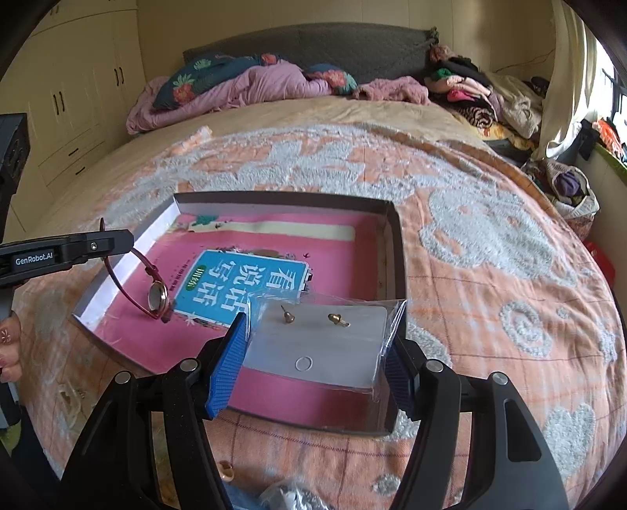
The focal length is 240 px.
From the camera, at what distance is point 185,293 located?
0.215 meters

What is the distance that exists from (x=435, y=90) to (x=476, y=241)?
5.015 ft

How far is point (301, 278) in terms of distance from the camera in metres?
0.222

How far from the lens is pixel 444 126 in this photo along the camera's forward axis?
26.88 inches

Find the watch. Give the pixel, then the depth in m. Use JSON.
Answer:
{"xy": [157, 297], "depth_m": 0.193}

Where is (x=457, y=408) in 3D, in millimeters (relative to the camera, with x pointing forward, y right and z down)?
(47, 40, 41)

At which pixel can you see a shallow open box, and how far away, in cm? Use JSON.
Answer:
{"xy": [396, 251], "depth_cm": 20.6}

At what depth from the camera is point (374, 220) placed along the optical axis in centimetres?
26.3

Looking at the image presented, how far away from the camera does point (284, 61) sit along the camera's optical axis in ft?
4.333

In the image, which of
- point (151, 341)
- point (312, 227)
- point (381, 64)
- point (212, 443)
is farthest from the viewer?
point (381, 64)

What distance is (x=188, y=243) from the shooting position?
27.3cm

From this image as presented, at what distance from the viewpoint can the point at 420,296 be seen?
0.199 metres

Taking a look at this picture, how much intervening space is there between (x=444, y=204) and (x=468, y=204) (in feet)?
0.163

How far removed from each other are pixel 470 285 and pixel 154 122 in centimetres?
168.7

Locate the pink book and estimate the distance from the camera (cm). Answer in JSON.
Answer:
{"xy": [274, 271], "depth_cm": 22.9}

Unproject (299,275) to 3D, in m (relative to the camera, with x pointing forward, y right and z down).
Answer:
(0.225, -0.011, 0.016)

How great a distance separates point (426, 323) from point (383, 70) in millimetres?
1885

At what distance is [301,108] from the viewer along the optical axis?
899 mm

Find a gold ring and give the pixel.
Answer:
(227, 471)

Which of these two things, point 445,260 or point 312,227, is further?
point 312,227

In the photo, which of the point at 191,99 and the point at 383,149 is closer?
the point at 383,149
